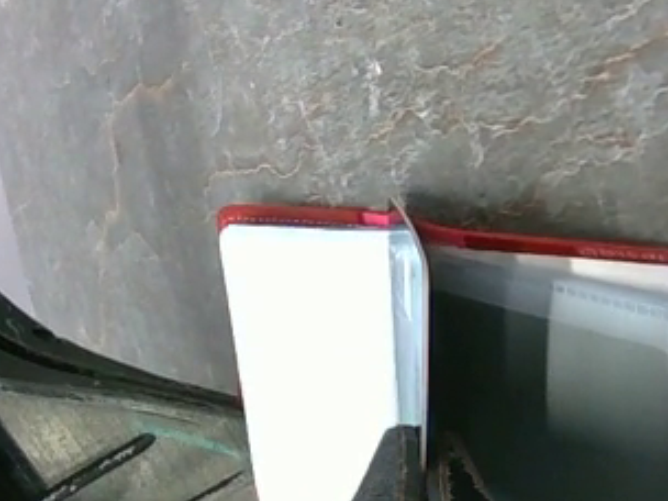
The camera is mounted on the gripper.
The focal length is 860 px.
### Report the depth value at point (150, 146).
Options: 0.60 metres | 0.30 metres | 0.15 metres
0.30 metres

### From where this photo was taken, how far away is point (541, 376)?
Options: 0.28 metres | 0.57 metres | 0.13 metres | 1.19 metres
0.13 metres

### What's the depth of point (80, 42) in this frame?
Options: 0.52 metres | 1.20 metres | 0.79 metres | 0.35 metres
0.35 metres

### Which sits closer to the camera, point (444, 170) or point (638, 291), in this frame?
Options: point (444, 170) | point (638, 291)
point (638, 291)

